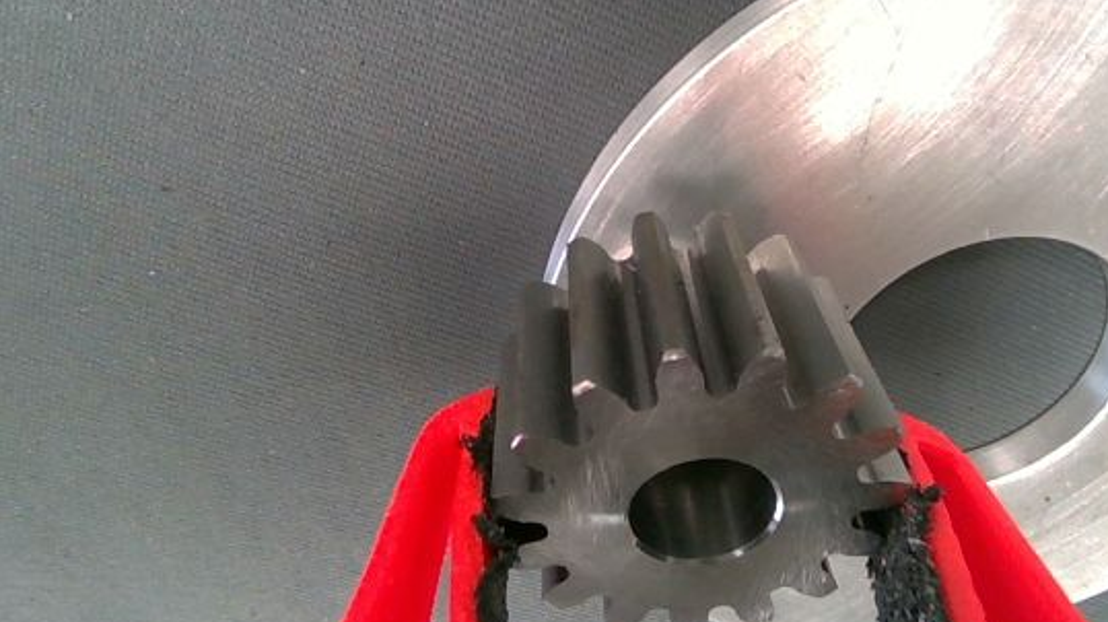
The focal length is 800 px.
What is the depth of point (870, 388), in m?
0.075
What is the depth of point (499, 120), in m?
0.104
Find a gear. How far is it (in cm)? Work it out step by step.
Pixel: (699, 421)
Opposite edges: (494, 502), (862, 352)
Apparent size = sqrt((862 - 494)^2 + (502 - 352)^2) = 397 px
Real size: about 3.8 cm
Depth = focal length * real size / apparent size = 800 * 3.8 / 397 = 7.7 cm
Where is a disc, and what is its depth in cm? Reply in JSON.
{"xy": [1018, 71], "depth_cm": 9.9}
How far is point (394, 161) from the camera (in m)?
0.106
